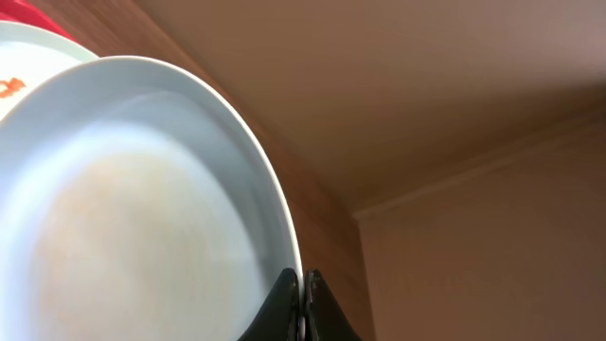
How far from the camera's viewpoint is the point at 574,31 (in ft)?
1.738

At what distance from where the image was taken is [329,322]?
0.061m

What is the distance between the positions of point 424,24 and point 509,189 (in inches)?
16.77

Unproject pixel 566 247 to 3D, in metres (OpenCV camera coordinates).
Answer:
(0.507, 0.149, 0.579)

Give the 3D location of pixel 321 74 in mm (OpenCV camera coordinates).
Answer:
(40, -180, 583)

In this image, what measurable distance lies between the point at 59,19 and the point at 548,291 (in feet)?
2.850

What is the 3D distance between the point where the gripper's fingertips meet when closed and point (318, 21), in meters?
0.504

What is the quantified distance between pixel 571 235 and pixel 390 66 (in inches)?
18.66

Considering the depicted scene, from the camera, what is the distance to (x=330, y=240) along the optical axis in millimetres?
705

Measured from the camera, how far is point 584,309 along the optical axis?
1.729ft

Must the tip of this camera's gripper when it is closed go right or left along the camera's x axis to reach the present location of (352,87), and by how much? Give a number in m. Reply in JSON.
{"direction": "right", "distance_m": 0.104}

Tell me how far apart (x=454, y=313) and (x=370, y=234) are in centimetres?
27.0

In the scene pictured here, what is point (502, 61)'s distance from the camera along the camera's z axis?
56.9cm

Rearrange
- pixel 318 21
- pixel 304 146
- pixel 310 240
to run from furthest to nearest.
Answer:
pixel 304 146, pixel 310 240, pixel 318 21

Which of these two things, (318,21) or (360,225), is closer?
(318,21)

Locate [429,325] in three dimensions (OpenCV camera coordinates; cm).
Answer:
(27.2, 32.9, 64.3)

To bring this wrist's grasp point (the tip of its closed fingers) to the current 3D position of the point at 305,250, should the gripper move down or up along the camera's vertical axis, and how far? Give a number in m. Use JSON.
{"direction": "down", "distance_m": 0.123}

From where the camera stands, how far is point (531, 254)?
605 millimetres

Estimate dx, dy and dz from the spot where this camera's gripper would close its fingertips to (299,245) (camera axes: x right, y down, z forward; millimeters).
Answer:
(-1, 111, 491)

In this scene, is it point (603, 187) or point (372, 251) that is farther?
point (372, 251)

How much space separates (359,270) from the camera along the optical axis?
765 mm

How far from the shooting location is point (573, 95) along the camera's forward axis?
62.5cm

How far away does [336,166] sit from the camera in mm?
763

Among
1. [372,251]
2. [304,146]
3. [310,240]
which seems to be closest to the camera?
[310,240]

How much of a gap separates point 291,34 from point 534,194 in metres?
0.604

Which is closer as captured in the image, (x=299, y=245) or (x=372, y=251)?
(x=299, y=245)

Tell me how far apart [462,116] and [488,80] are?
0.286 feet
